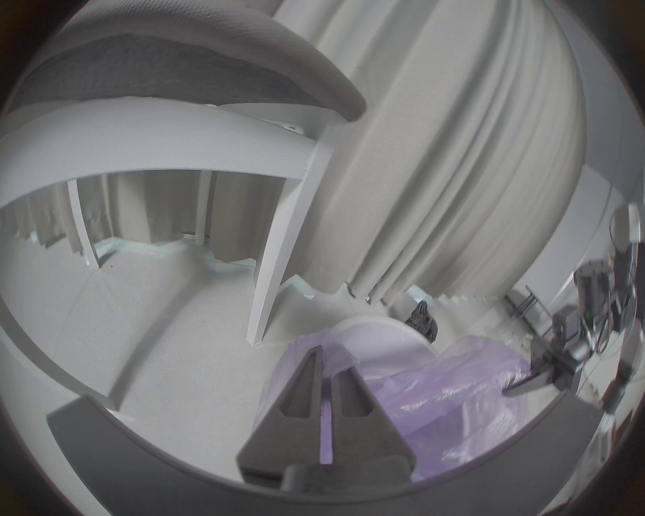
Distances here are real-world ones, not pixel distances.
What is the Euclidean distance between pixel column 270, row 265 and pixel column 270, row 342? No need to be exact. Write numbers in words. twenty-four centimetres
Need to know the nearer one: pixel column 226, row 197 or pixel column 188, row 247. pixel column 226, row 197
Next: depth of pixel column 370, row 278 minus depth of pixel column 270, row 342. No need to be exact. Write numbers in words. eighteen centimetres
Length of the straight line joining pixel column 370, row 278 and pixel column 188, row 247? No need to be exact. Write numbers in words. fifty-nine centimetres
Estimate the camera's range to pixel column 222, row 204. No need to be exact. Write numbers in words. thirty-eight centimetres
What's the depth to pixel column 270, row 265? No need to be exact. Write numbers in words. twenty-two centimetres
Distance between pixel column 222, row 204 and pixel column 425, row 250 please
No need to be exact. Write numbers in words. fifty-six centimetres
